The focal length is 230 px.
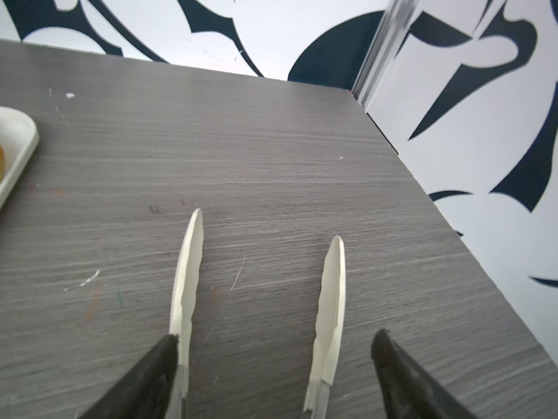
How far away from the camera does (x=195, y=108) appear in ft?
0.952

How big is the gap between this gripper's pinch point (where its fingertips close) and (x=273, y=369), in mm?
59

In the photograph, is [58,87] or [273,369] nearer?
[273,369]

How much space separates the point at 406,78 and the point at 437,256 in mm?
305

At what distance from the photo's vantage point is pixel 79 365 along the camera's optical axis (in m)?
0.121

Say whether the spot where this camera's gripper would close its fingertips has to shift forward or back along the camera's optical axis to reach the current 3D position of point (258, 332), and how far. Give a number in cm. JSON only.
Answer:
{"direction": "forward", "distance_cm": 5.6}

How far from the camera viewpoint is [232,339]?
14.3 centimetres

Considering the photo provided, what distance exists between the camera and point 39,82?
0.253 meters

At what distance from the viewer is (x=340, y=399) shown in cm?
13.7

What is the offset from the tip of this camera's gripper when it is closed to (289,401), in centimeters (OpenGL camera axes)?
(0.7, -5.0, -3.7)

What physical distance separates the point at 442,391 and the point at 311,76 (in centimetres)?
46.9

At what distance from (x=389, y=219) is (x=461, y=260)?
0.252ft

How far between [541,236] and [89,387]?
1.284 ft

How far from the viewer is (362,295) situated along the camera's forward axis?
18.3 centimetres

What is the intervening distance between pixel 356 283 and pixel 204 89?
299mm

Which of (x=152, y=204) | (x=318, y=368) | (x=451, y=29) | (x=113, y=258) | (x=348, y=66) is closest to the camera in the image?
(x=318, y=368)

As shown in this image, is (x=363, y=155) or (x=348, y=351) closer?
(x=348, y=351)

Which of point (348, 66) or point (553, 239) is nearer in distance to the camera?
point (553, 239)

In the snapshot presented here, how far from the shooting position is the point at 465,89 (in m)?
0.310

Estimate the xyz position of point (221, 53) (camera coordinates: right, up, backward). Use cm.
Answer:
(-9.3, 23.5, -37.9)

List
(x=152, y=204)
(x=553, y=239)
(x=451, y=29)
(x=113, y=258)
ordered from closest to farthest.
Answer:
(x=113, y=258)
(x=152, y=204)
(x=553, y=239)
(x=451, y=29)

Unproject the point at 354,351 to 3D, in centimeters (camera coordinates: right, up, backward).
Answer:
(5.0, -8.8, -15.5)

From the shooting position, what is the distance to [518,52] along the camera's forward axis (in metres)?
0.258

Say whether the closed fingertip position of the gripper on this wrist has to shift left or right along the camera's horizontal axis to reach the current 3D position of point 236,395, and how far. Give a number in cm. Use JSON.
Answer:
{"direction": "left", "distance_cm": 2.1}

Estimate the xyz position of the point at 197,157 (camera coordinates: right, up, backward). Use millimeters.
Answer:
(-82, 49, -237)

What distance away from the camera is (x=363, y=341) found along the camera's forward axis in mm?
161

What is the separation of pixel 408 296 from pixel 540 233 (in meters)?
0.177
